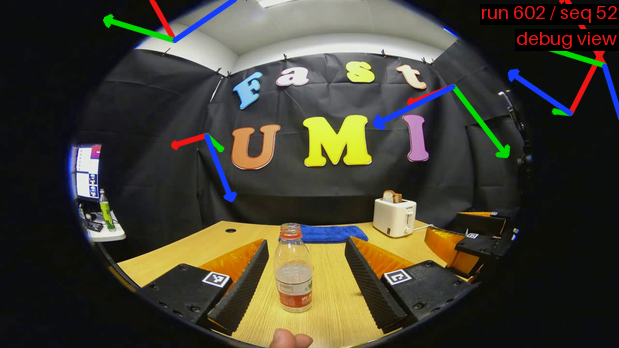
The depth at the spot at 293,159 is 783 millimeters.
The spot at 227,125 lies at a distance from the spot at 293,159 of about 535 millimeters.
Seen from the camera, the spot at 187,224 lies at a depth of 665 millimeters.
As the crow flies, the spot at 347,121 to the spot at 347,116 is 32 millimeters.
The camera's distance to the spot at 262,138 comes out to 822 millimeters.
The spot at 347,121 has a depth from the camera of 765 millimeters.
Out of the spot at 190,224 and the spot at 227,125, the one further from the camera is the spot at 227,125.
